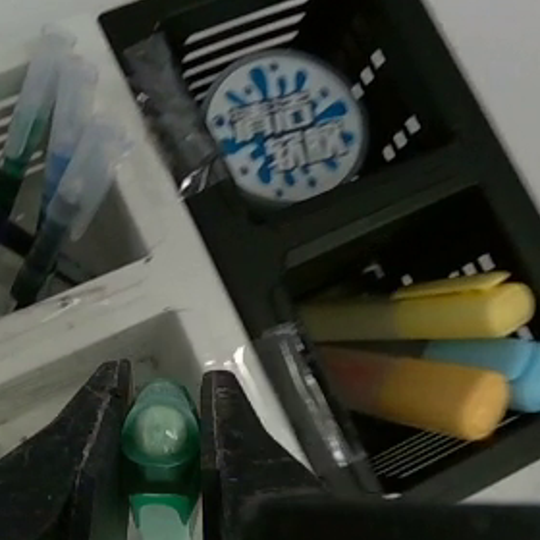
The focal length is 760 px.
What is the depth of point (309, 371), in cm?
22.7
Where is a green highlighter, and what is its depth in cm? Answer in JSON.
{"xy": [162, 427], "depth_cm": 11.9}
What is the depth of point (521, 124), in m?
0.400
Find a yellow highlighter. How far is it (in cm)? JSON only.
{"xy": [463, 307], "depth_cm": 24.3}
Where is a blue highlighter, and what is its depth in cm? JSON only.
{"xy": [535, 365], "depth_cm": 23.6}
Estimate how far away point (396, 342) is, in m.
0.278
